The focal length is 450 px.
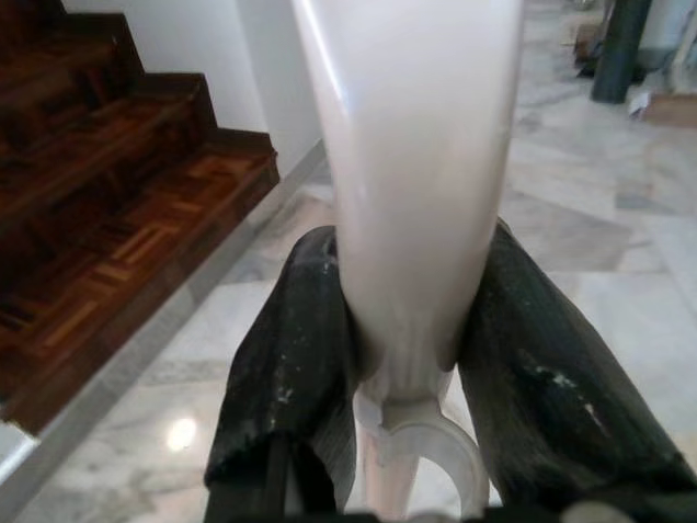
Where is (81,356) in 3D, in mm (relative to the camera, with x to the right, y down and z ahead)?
(-515, 184, 859)

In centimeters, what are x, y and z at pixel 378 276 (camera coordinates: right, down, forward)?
(0.4, 0.2, 6.1)

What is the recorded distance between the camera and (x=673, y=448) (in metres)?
0.06

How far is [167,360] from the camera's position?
3.331 ft

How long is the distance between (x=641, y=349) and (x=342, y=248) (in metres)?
1.04

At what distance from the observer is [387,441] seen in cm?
8.0

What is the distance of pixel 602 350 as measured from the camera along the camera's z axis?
0.06 m

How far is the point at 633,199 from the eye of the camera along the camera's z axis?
1266 millimetres

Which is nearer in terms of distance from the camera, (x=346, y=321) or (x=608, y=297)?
(x=346, y=321)

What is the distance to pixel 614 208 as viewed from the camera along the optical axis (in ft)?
4.09

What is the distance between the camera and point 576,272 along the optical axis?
1075 mm

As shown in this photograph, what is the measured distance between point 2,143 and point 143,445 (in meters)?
0.81

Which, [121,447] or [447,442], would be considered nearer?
[447,442]

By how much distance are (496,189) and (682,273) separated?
123.4 cm

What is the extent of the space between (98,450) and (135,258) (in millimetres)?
401

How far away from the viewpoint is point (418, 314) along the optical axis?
0.06 m

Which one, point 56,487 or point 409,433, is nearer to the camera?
point 409,433

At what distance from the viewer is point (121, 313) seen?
0.92m

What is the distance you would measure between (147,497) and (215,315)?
0.42 metres

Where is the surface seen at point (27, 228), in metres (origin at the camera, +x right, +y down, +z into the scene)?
(-0.692, -0.071, 0.957)

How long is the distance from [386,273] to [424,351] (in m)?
0.02
